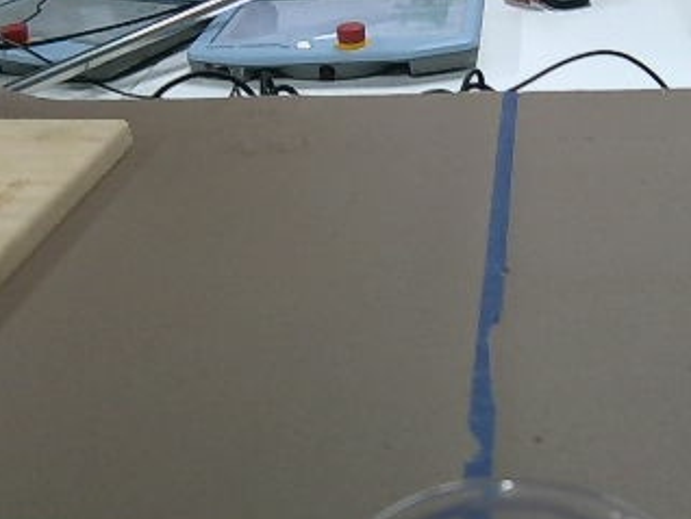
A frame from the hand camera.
### Out of the spot at pixel [689, 33] and the spot at pixel [79, 342], which is closer in?
Going with the spot at pixel [79, 342].

### Does the spot at pixel [463, 103] or the spot at pixel [229, 467] sit farther from the camera?
The spot at pixel [463, 103], by depth.

### The spot at pixel [296, 457] and the spot at pixel [483, 285]: which is further from the camera?
That would be the spot at pixel [483, 285].

